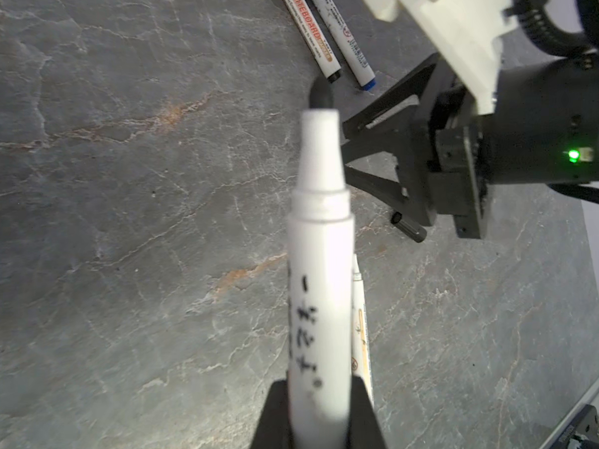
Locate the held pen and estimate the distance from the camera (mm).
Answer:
[319,247], 63 mm

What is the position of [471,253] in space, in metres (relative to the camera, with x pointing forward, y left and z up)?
(0.362, -0.189, -0.029)

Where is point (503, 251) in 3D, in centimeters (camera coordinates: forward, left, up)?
(40.0, -24.8, -3.0)

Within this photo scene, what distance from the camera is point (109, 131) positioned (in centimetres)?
18.4

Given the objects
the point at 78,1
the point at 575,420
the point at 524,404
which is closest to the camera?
the point at 78,1

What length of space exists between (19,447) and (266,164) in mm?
184

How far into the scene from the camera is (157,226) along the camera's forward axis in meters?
0.19

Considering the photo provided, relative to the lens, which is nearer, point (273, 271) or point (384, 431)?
point (273, 271)

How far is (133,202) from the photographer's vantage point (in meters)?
0.19

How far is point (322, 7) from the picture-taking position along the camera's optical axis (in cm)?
26.5

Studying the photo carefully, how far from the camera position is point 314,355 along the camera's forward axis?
0.07 meters

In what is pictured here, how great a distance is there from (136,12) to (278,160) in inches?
4.68

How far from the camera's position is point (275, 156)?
240 millimetres

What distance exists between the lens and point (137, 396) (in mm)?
180

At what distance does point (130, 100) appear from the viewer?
0.19 m

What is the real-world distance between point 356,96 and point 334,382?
0.27 meters

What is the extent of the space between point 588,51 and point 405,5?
0.285 feet

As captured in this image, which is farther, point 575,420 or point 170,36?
point 575,420
